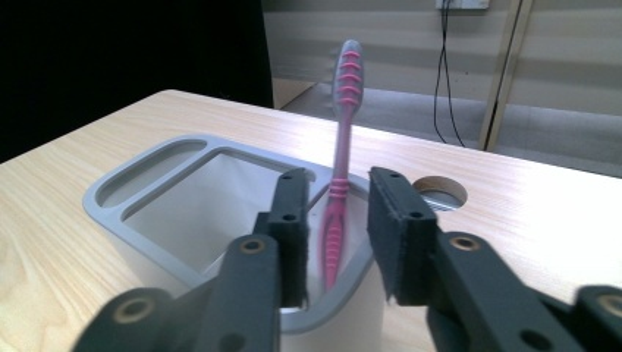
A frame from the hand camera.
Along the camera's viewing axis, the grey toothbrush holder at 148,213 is 6.4 in out.
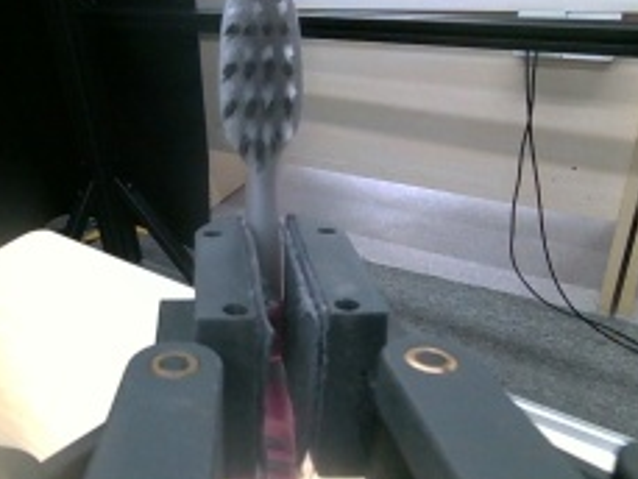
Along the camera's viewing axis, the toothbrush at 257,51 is 3.6 in out.
